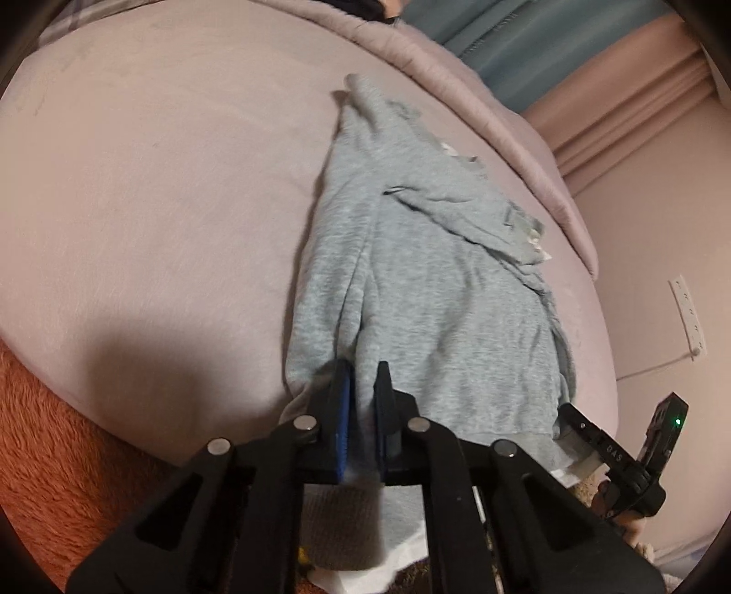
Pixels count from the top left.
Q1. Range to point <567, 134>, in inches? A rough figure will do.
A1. 43 in or so.

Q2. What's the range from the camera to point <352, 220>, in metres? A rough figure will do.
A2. 0.17 m or so.

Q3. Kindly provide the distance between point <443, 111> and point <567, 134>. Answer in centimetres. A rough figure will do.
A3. It comes to 124 cm.

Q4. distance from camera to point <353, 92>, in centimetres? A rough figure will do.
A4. I'd say 24 cm.

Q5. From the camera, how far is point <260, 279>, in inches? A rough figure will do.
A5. 5 in or so.

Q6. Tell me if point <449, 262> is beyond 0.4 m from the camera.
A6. no

